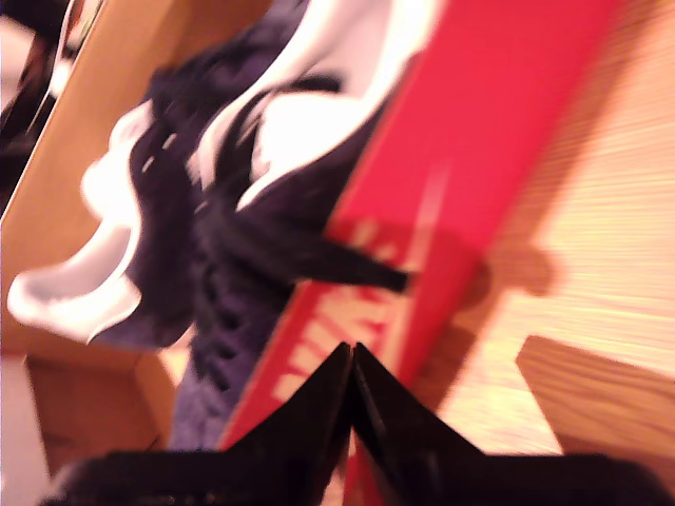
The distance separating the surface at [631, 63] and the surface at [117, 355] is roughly 34.3 centimeters.
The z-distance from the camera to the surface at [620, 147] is 17.1 centimeters.
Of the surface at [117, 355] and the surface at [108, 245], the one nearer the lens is the surface at [108, 245].
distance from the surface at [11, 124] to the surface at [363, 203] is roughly 80.1 centimeters
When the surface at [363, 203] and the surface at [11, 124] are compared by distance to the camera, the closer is the surface at [363, 203].
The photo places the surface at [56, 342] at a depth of 31.1 centimeters.
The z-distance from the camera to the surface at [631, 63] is 17.7 centimeters.
